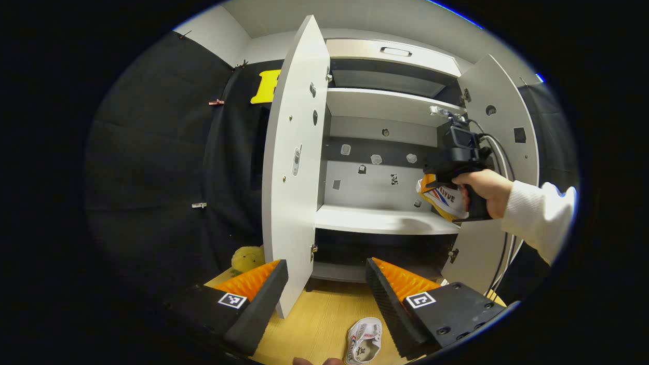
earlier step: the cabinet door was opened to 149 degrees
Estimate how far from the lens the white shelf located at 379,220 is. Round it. 0.50 metres
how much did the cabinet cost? can't tell from the photo
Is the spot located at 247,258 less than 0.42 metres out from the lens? Nope
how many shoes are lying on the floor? there's one shoe on the floor.
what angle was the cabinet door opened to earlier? 149 degrees
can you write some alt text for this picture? a wide-angle view of an open white cabinet, with black and orange gripper fingers in front and a hand holding another gripper on the right.
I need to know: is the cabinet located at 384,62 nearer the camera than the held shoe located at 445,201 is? Nope
